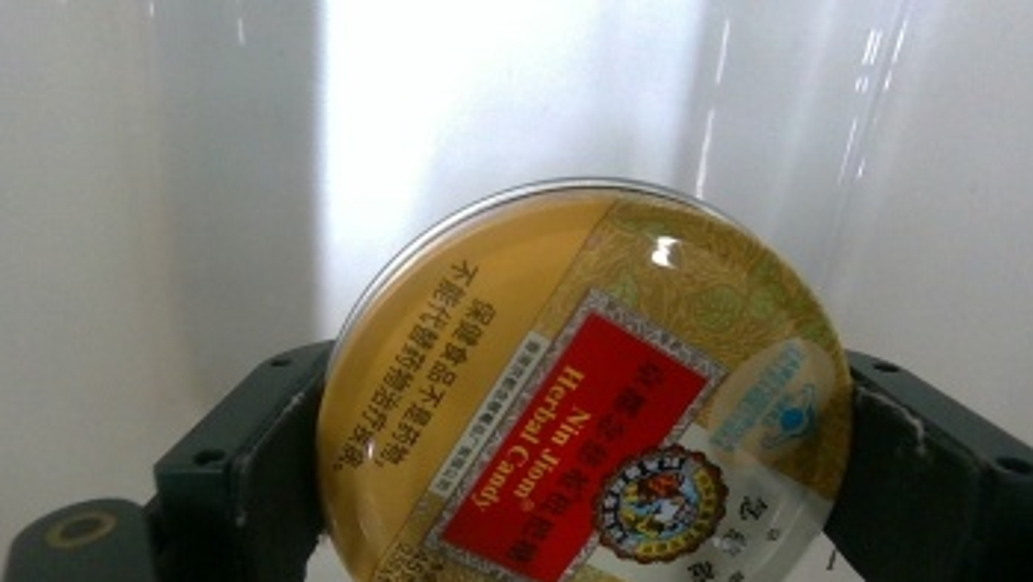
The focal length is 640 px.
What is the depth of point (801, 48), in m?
0.133
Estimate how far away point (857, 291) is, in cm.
15.4
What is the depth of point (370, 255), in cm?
14.5
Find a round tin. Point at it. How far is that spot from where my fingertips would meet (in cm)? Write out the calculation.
Where the fingertips would meet: pixel (557, 391), depth ≈ 11.2 cm
Round tin: pixel (582, 432), depth ≈ 7.8 cm
Ahead = object depth − fingertip depth = 7.8 − 11.2 = -3.4 cm
Right of the fingertips ≈ 0.0 cm
Down from the fingertips ≈ 0.3 cm
Total distance = √(ahead² + right² + down²) = √((-3.4)² + 0.0² + 0.3²) = 3.4 cm
